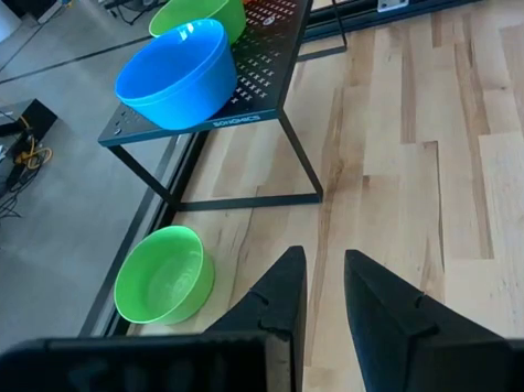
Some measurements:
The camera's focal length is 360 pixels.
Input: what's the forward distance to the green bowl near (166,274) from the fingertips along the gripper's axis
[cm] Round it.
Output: 30 cm
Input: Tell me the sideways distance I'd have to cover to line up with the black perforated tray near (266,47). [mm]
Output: left: 43 mm
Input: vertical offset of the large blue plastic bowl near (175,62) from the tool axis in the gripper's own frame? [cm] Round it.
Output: up: 7 cm
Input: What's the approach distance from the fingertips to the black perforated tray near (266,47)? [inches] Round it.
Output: 13 in
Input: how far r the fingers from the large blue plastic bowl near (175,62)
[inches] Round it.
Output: 14 in
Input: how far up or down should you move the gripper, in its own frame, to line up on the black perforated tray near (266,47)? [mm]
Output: up: 80 mm
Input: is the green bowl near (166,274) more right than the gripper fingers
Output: no
